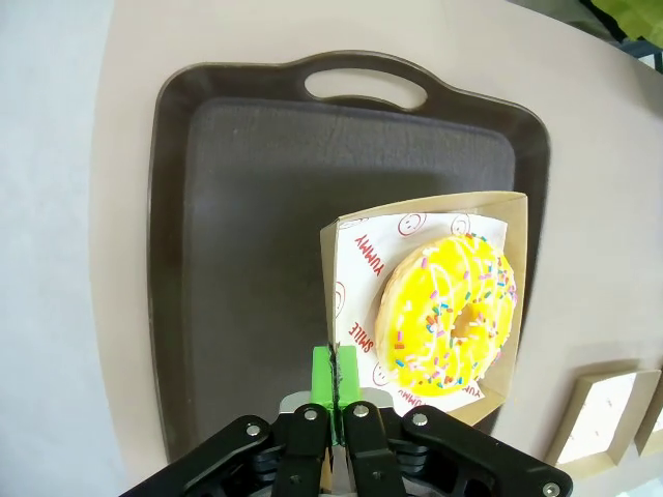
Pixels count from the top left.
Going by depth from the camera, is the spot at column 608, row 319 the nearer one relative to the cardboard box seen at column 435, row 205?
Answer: no
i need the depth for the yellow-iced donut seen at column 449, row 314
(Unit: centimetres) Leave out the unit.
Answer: 17.0
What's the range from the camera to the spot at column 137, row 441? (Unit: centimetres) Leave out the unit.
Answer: 30.5
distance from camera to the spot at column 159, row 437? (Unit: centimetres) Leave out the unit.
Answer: 30.4
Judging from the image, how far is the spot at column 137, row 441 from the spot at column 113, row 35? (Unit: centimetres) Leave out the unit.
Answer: 37.4
